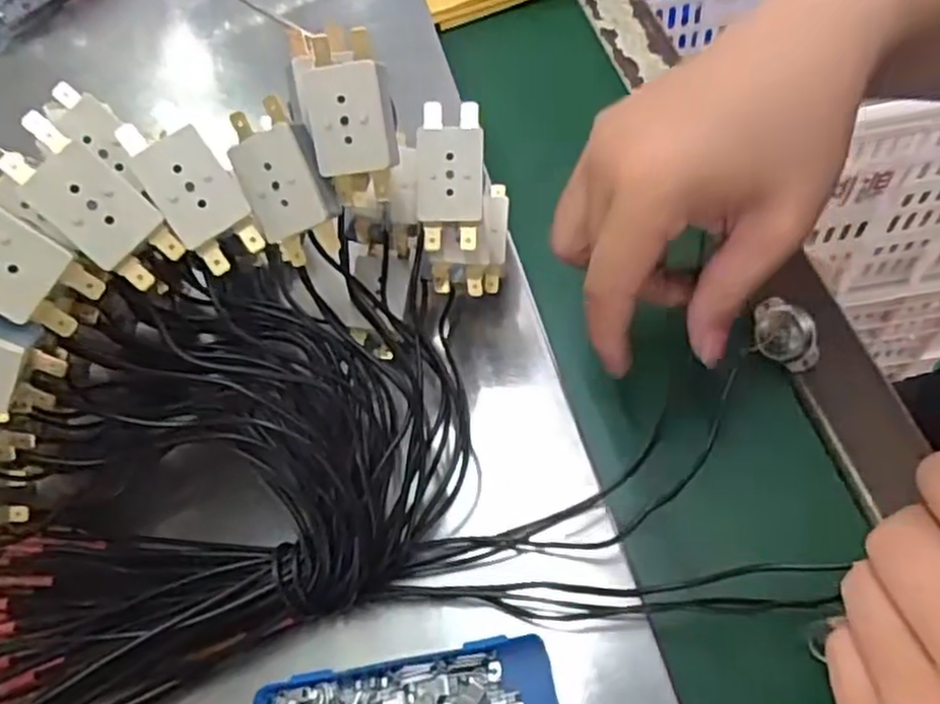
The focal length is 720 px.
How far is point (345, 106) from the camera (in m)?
0.251
